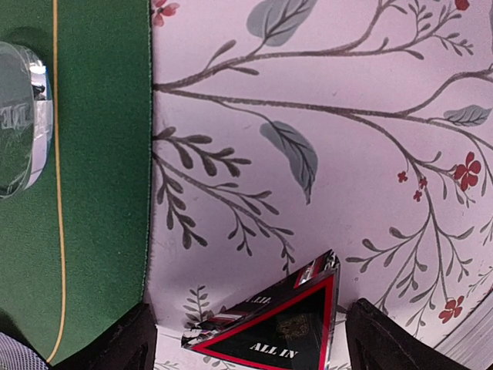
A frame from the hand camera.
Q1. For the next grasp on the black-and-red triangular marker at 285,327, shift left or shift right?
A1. Right

